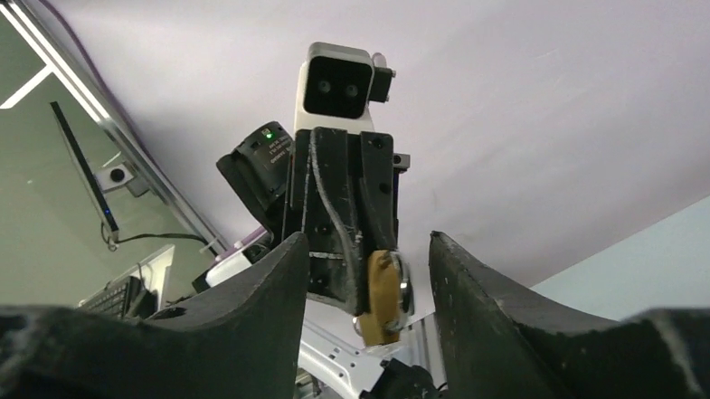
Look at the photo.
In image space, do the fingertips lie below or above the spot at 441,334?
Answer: above
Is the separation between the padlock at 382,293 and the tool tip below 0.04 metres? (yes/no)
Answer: yes
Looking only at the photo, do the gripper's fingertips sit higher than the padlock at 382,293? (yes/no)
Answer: yes
